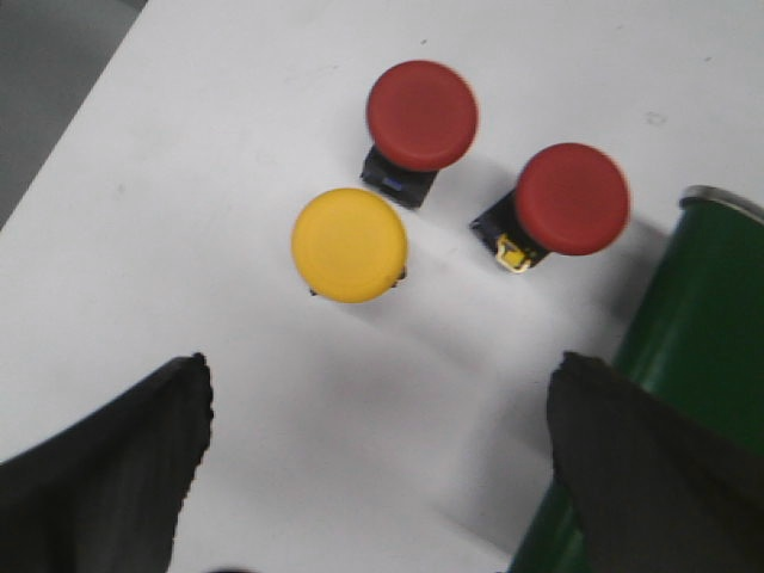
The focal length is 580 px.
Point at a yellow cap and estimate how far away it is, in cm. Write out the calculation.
Position in the image: (349, 235)
Edge pixels: (291, 245), (406, 245)
Size in pixels = 406 − 291 = 115 px
True size ≈ 3.8 cm
Depth = focal length × true size / size in pixels = 580 × 3.8 / 115 = 19.2 cm
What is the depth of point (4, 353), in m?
0.255
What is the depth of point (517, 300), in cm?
26.7
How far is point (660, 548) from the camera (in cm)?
7.9
